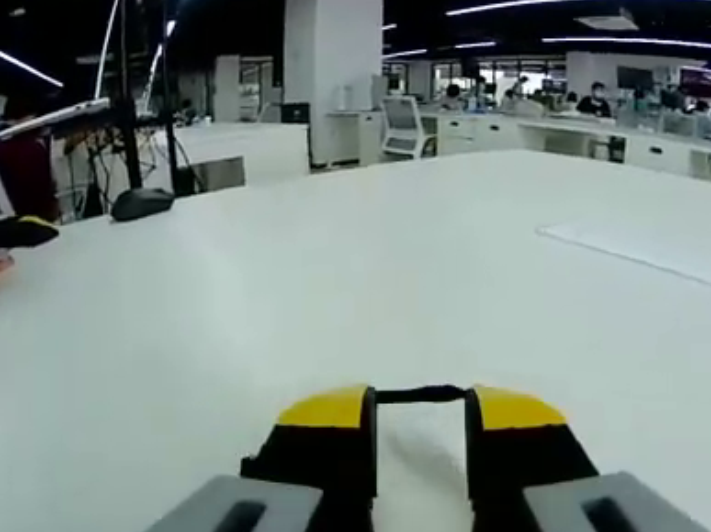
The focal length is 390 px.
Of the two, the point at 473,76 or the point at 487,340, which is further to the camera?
the point at 473,76

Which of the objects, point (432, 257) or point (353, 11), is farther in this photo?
point (353, 11)

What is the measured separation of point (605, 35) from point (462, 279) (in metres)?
5.65

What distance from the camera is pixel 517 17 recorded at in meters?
4.27

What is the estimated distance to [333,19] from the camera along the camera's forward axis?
410.8cm

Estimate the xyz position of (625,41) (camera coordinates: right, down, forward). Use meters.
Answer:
(3.499, -2.979, 3.551)

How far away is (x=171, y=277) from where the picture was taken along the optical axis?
0.992 feet

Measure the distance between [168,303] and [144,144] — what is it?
5.999 ft

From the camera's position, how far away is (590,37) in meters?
3.86

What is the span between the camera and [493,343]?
0.20m

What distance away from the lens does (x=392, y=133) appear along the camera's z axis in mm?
3259

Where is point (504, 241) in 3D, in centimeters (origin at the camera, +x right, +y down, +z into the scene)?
(13.4, -2.1, 33.1)

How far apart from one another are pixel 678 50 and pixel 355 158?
4.56m

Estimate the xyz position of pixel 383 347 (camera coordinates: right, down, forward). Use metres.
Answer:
(0.014, 0.044, 0.204)

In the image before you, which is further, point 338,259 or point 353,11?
point 353,11

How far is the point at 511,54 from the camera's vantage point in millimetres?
4564

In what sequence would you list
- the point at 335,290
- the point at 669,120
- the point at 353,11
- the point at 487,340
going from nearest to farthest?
the point at 487,340 < the point at 335,290 < the point at 669,120 < the point at 353,11

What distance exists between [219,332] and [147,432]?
0.09 meters

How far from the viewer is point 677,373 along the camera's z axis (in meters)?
0.14

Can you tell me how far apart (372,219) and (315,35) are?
460.3 centimetres

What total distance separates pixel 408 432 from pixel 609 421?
85 millimetres

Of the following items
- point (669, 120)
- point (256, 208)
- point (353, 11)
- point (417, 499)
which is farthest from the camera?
point (353, 11)

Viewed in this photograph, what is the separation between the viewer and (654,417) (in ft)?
0.40
